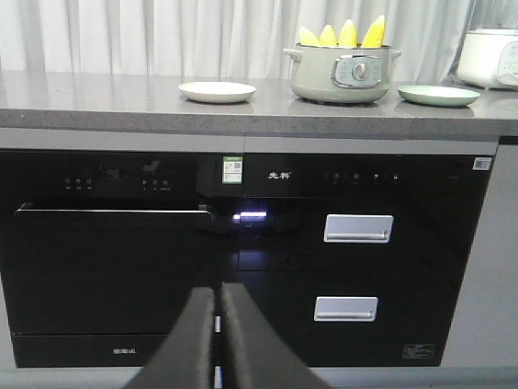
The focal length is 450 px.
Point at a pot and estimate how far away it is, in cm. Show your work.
Position in the image: (328, 74)
Endpoints: (292, 72), (389, 75)
Size in pixels = sqrt((389 - 292)**2 + (75 - 72)**2) = 97 px
Physical size ~ 23.1 cm
Distance from the camera = focal length * physical size / size in pixels = 450 * 23.1 / 97 = 107.2 cm
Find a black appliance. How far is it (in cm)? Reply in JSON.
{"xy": [346, 245], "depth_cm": 115.7}
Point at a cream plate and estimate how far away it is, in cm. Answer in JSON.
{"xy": [433, 98], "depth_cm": 112.9}
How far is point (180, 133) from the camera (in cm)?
102.8
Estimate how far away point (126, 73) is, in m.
1.595
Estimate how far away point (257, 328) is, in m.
0.093
